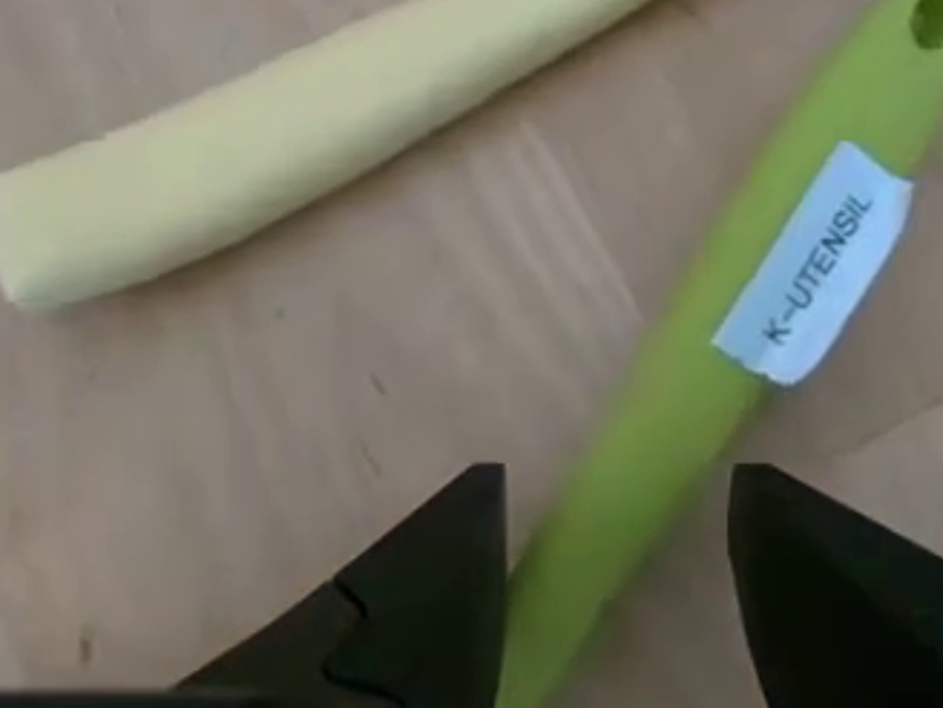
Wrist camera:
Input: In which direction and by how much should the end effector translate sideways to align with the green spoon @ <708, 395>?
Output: From here, 1.0 cm right.
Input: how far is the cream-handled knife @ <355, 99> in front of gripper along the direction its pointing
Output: Something like 2.1 cm.
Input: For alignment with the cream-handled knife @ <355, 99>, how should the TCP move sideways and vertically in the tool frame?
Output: 3.1 cm left and 4.3 cm up to line up with the cream-handled knife @ <355, 99>.
